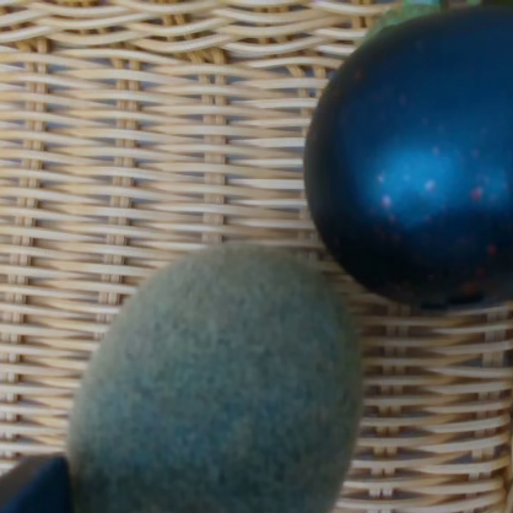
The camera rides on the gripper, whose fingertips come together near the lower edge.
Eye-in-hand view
What's the left-right separation from the fingertips to the kiwi?
Answer:
Left by 0.7 inches.
In the approach direction, what's the distance between the fingertips and the kiwi?
Answer:
0.2 inches.
